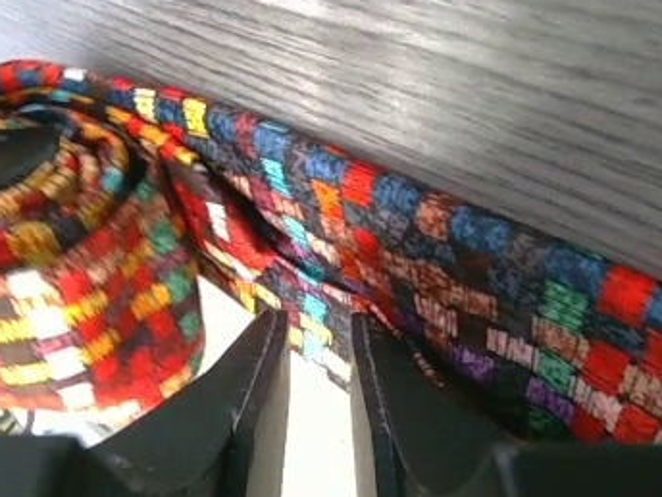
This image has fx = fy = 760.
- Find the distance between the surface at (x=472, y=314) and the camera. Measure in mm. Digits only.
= 117
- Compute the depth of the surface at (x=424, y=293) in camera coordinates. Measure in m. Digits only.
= 0.123
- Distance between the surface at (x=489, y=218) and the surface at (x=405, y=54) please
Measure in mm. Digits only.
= 26
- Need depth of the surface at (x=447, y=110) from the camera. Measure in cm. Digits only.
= 10.1
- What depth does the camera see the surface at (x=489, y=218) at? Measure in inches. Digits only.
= 4.2
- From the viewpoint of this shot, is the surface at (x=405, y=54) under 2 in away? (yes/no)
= No
